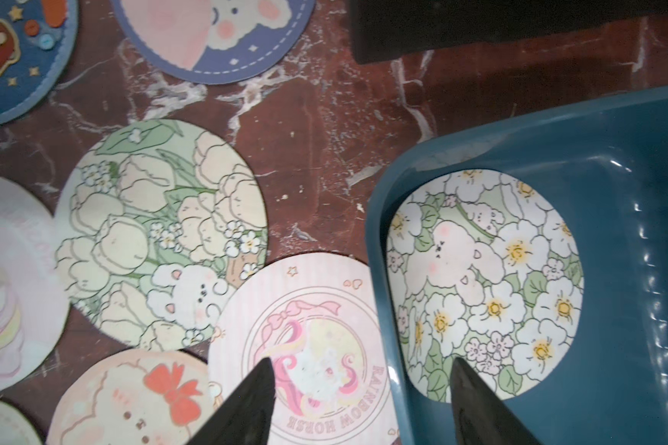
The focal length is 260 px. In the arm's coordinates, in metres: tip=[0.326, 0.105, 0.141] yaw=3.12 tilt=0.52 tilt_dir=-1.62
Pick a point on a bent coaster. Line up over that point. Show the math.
Bent coaster: at (161, 224)
Spot straight below the gripper: (359, 296)
Offset right in the image ≈ -0.169 m
Offset up in the image ≈ 0.055 m
Image right, in the arm's axes = (cos(yaw), sin(yaw)) = (cos(3.12), sin(3.12)) = (-1.000, 0.022)
Image up, in the arm's axes = (-sin(yaw), cos(yaw)) = (-0.022, -1.000)
Move = offset right × image right + offset up × image up = -0.169 × (-1.000, 0.022) + 0.055 × (-0.022, -1.000) = (0.168, -0.059) m
Goal = tip + move = (0.326, 0.105) + (0.168, -0.059) = (0.494, 0.046) m
Distance to move = √(0.168² + (-0.059)²) = 0.178 m
Lined up already (within 0.02 m)? 0.178 ≥ 0.02, so no
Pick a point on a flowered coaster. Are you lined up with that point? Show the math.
Flowered coaster: at (485, 274)
Spot straight below the gripper: (359, 296)
Offset right in the image ≈ 0.103 m
Offset up in the image ≈ 0.019 m
Image right, in the arm's axes = (cos(yaw), sin(yaw)) = (cos(3.12), sin(3.12)) = (-1.000, 0.022)
Image up, in the arm's axes = (-sin(yaw), cos(yaw)) = (-0.022, -1.000)
Move = offset right × image right + offset up × image up = 0.103 × (-1.000, 0.022) + 0.019 × (-0.022, -1.000) = (-0.103, -0.017) m
Goal = tip + move = (0.326, 0.105) + (-0.103, -0.017) = (0.223, 0.088) m
Distance to move = √((-0.103)² + (-0.017)²) = 0.104 m
Lined up (within 0.02 m)? 0.104 ≥ 0.02, so no
